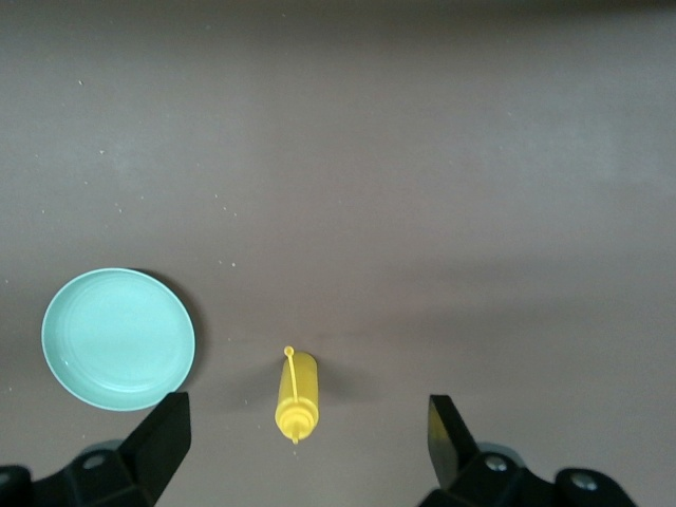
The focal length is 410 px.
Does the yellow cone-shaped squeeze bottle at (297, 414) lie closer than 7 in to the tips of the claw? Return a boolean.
false
